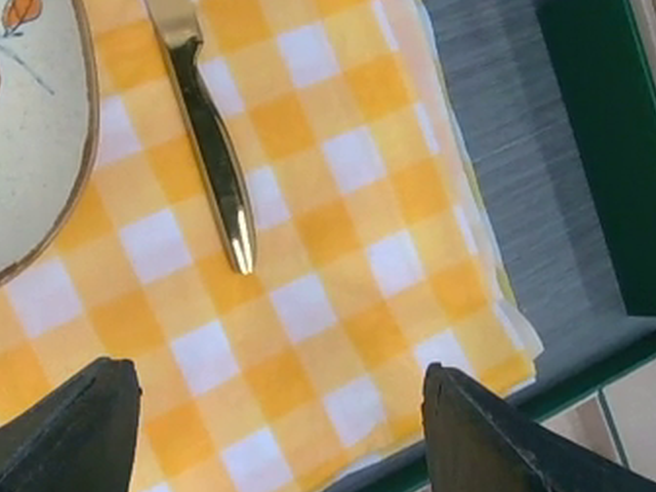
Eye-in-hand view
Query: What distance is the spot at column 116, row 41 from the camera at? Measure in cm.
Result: The spot at column 116, row 41 appears at a camera distance of 32.2cm.
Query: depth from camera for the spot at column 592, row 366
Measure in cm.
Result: The distance from the camera to the spot at column 592, row 366 is 40.7cm.
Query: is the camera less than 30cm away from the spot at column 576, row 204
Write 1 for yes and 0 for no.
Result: 0
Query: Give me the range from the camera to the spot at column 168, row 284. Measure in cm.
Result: The camera sees the spot at column 168, row 284 at a depth of 32.4cm.
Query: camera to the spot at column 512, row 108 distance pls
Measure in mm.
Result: The range from the camera to the spot at column 512, row 108 is 399mm.
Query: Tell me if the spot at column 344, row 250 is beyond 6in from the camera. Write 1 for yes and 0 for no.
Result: 1
